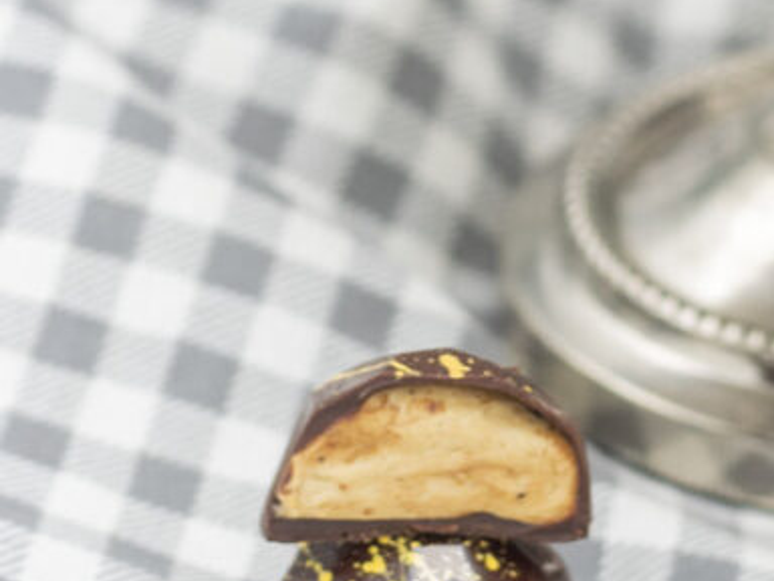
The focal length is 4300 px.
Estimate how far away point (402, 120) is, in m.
0.515
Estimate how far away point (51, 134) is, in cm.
46.5
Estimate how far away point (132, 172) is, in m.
0.467
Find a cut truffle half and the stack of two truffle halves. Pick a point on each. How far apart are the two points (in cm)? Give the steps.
Cut truffle half: pixel (432, 456), depth: about 41.3 cm
Stack of two truffle halves: pixel (424, 565), depth: about 41.8 cm
Difference across the image: about 1.1 cm
Depth difference = 41.8 - 41.3 = 0.5 cm
Straight-line distance = sqrt(difference across the image^2 + depth difference^2) = sqrt(1.1^2 + 0.5^2) = 1.2 cm
